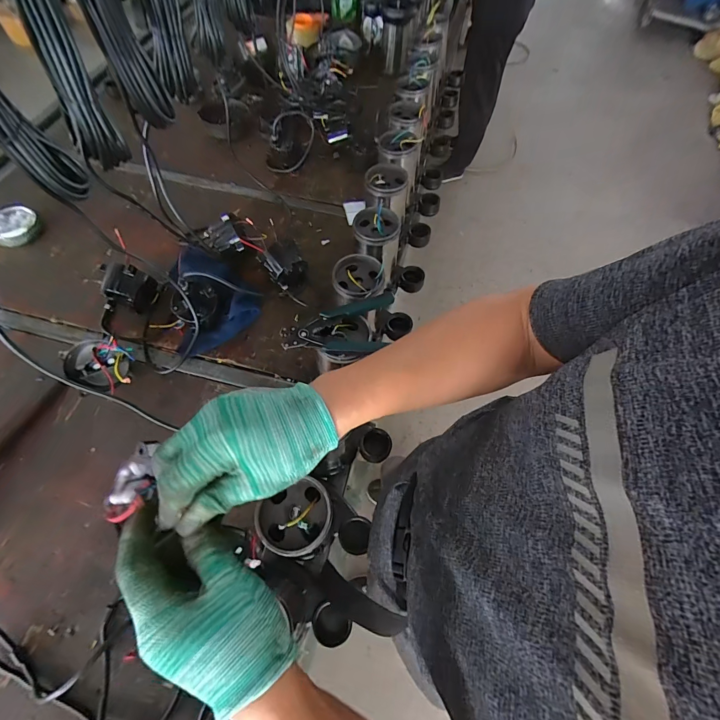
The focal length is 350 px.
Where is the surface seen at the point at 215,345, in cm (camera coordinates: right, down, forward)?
(-29.0, -2.9, 70.6)

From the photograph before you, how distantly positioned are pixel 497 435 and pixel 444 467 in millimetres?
79

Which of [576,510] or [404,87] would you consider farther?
[404,87]

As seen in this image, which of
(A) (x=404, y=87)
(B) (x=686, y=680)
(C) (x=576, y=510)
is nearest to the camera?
(B) (x=686, y=680)

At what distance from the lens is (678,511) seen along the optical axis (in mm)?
151

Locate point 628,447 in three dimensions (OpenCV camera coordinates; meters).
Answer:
(0.138, 0.045, 0.181)

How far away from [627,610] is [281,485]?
0.689 ft

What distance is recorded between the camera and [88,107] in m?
0.442

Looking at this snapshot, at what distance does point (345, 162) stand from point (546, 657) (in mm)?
1036

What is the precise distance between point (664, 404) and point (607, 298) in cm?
11.9

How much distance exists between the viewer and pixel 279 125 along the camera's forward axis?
0.874m

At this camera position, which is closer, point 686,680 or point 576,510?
point 686,680

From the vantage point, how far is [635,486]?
0.169 m

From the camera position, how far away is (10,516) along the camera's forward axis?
563 mm

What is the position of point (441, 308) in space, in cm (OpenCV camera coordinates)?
(40.8, -25.7, 175.3)

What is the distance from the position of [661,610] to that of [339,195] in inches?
37.83

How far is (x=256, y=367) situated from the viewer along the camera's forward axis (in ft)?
2.296

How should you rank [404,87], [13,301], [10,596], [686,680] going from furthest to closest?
1. [404,87]
2. [13,301]
3. [10,596]
4. [686,680]

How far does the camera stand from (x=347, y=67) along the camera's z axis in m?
1.024

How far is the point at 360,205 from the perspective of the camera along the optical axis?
90.8 centimetres

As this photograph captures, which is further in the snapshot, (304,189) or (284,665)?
(304,189)

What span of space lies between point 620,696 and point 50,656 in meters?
0.695

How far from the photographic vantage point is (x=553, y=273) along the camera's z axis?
93.40 inches
